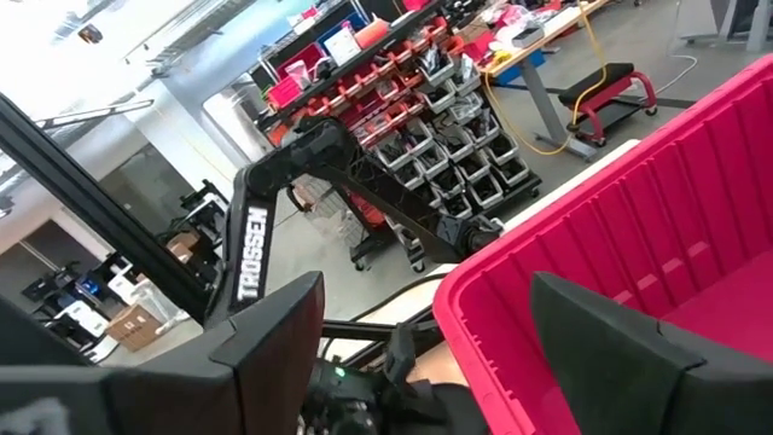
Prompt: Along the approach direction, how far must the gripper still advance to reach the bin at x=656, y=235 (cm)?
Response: around 27.9 centimeters

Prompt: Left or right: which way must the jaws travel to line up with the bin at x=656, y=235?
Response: right

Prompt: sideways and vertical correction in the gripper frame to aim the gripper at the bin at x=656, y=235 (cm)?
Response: right 27.0 centimeters, down 10.2 centimeters

